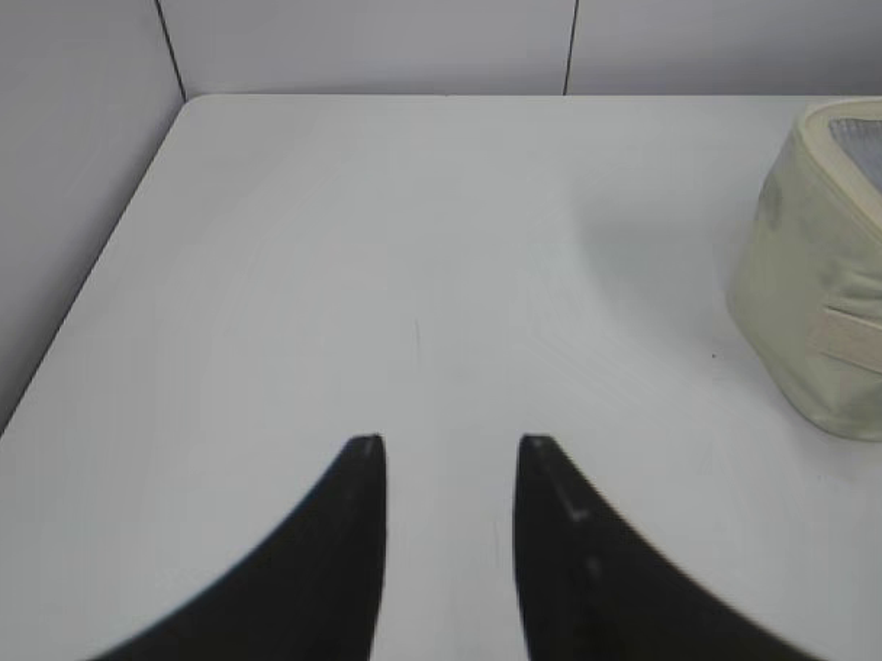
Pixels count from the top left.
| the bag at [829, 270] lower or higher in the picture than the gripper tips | Higher. |
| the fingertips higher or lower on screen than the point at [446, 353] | Lower. |
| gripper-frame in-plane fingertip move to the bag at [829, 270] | Right by 199mm, down by 47mm. |
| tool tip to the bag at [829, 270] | 325mm. |
